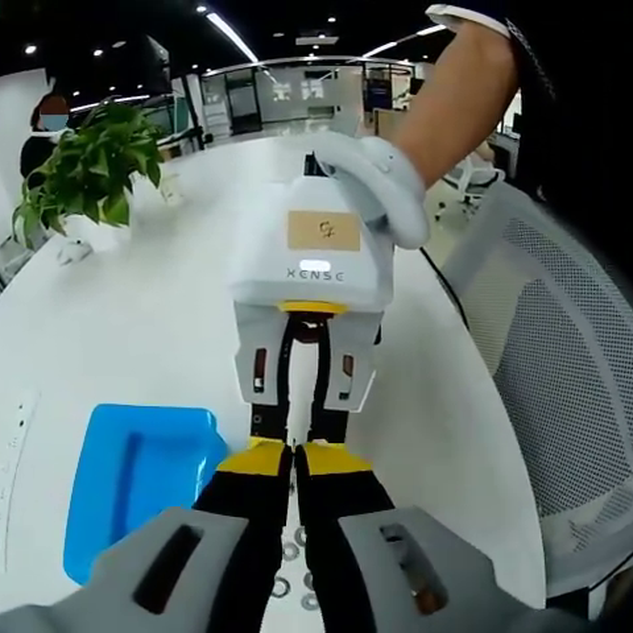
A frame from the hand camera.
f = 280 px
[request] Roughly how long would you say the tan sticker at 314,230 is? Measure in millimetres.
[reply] About 25 millimetres, I think.
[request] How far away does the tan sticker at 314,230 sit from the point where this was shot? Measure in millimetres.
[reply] That's 93 millimetres.
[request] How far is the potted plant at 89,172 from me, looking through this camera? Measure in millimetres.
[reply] The potted plant at 89,172 sits about 366 millimetres away.
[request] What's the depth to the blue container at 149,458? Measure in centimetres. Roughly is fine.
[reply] I'd say 21 centimetres.
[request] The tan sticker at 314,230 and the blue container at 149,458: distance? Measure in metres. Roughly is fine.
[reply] approx 0.24 metres
